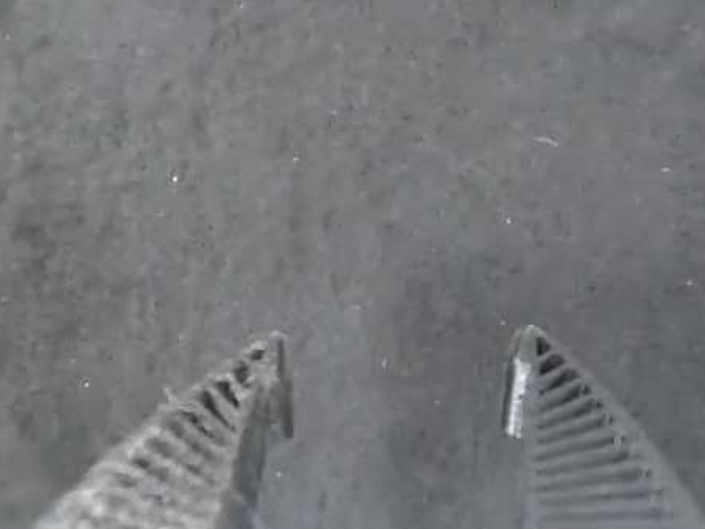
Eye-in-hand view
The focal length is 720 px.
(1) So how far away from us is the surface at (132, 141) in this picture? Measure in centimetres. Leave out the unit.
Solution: 16.2
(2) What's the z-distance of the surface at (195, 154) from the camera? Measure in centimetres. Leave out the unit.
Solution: 16.0
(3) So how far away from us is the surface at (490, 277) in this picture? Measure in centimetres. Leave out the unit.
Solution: 15.1
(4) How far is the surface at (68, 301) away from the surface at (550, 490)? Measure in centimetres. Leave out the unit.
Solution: 11.3
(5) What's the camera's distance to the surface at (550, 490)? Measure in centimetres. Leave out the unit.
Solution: 9.2
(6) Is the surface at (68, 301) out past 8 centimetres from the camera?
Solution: Yes
